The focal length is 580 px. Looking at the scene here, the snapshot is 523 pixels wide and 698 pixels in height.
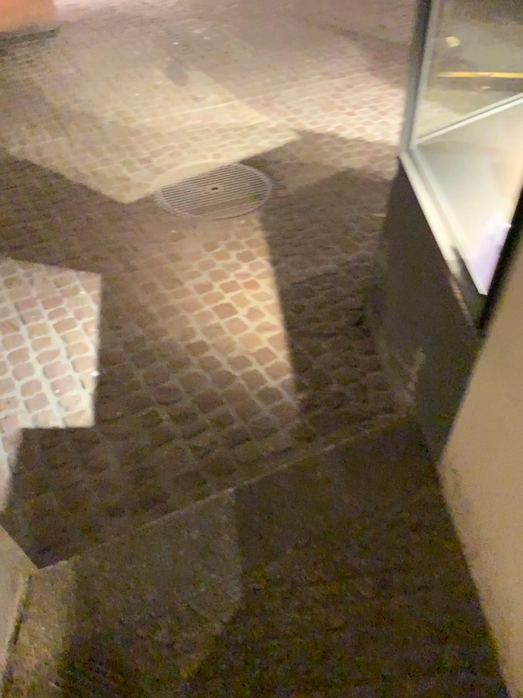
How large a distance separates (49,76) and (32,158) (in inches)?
56.9

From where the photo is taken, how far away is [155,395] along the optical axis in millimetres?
2277

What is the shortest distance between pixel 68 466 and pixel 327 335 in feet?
3.90

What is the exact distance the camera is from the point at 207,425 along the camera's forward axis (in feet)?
7.11

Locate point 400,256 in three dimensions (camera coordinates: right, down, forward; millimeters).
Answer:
(532, -324, 2191)

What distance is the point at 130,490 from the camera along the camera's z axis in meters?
1.97

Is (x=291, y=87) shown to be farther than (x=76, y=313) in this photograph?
Yes

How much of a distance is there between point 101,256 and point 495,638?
2.38m

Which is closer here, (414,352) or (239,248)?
(414,352)

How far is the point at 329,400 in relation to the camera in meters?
2.25

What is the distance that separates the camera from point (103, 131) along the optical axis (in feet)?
13.3

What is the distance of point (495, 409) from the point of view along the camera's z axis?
143 cm

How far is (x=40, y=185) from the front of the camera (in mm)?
3496

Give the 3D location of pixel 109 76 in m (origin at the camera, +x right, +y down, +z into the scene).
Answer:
(-1.26, -2.21, 4.80)

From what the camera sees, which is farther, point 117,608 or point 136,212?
point 136,212

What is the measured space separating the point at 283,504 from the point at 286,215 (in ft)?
6.33

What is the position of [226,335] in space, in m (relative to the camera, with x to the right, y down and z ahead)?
(-0.15, -0.03, 2.54)

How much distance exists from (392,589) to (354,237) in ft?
6.49

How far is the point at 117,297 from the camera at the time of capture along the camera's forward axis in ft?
8.95

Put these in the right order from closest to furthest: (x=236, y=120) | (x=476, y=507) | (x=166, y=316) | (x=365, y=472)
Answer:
(x=476, y=507)
(x=365, y=472)
(x=166, y=316)
(x=236, y=120)

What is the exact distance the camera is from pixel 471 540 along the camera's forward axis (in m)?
1.60

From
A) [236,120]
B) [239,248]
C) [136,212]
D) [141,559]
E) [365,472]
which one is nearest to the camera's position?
[141,559]

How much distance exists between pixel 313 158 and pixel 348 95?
3.75 ft
